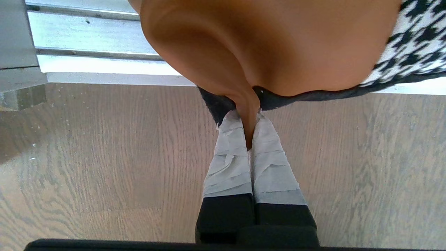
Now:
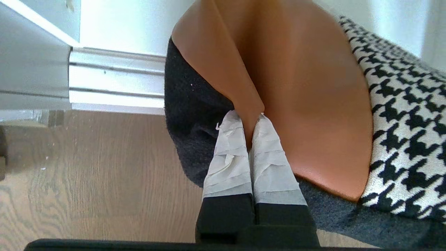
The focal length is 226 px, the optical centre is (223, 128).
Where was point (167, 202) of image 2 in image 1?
[192, 191]
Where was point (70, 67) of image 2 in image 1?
[30, 14]
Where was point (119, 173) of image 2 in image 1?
[130, 160]
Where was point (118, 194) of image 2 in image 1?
[132, 184]
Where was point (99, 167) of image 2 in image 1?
[104, 154]
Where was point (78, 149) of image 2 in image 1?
[72, 133]
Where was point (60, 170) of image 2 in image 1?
[54, 159]
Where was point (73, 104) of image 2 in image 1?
[49, 75]
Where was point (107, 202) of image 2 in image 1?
[119, 194]
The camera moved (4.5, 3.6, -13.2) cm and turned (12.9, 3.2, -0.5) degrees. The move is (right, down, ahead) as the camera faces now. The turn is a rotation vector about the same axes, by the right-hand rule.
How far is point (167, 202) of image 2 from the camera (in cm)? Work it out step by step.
Match in image 1: (192, 191)
Lens distortion: small
Corrected for the turn = (192, 191) rotated by (-12.9, -3.2, 0.5) degrees = (174, 251)
Parallax in y = 251 - 202 = 49 px
Pixels from centre = 251 - 128 = 123 px
Depth = (focal length × move down - pixels from centre × move ahead) / parallax = (226 × 3.6 - 123 × (-13.2)) / 49 = (813.6 - (-1623.6)) / 49 = 2437.2 / 49 = 49.7 cm
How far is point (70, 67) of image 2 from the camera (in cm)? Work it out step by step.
Match in image 1: (30, 14)
Lens distortion: small
Corrected for the turn = (30, 14) rotated by (-12.9, -3.2, 0.5) degrees = (26, 67)
Parallax in x = 26 - 70 = -44 px
Pixels from centre = 26 - 223 = -197 px
Depth = (focal length × move right - pixels from centre × move ahead) / parallax = (226 × 4.5 - (-197) × (-13.2)) / (-44) = (1017 - 2600.4) / (-44) = -1583.4 / (-44) = 36.0 cm
